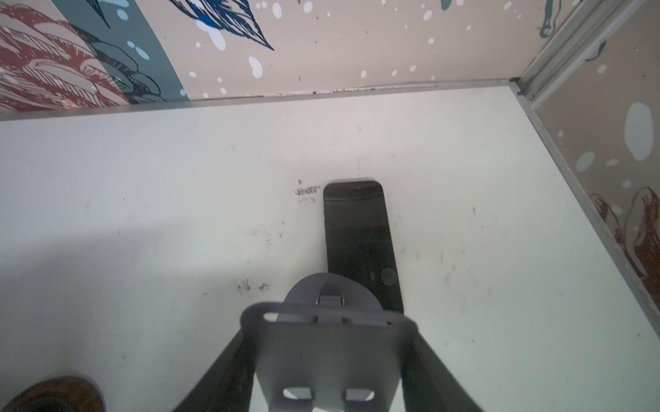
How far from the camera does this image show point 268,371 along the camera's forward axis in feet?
0.300

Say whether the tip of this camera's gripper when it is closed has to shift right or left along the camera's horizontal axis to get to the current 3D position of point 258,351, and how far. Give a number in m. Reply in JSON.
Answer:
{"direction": "left", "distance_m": 0.025}

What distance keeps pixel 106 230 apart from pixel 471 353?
39.7 cm

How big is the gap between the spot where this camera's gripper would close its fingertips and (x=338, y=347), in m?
0.014

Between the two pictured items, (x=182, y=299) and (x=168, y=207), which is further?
(x=168, y=207)

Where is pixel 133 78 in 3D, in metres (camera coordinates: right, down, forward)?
(-0.278, -0.166, 0.329)

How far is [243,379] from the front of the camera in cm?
7.9

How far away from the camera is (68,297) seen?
228mm

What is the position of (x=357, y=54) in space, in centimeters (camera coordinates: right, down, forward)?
(4.2, -20.4, 34.0)

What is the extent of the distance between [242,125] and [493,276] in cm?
35.3

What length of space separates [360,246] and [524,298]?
176 millimetres

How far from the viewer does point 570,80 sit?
354mm

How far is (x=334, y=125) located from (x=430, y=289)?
0.229 m

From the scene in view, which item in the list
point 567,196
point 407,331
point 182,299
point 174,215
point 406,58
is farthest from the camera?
point 406,58

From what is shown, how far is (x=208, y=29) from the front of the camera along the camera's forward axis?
29.3cm

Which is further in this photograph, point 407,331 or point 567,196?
point 567,196

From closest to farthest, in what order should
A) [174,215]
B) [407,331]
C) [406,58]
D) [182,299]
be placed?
[407,331]
[182,299]
[174,215]
[406,58]

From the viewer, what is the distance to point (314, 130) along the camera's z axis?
32.3 cm

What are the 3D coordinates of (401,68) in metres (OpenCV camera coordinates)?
(0.114, -0.199, 0.366)

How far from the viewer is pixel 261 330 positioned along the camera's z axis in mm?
78

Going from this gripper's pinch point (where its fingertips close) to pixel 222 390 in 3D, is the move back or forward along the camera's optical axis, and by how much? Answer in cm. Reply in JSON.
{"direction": "back", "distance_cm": 3.1}

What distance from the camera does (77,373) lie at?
8.02 inches

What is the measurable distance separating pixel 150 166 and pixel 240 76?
0.564 feet

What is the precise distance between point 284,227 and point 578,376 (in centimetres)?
31.2

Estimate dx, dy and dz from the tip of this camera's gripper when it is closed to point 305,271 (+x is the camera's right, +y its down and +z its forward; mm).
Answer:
(-24, 18, 152)

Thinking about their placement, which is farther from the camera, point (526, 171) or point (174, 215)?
point (526, 171)

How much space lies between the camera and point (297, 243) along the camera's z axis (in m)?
0.258
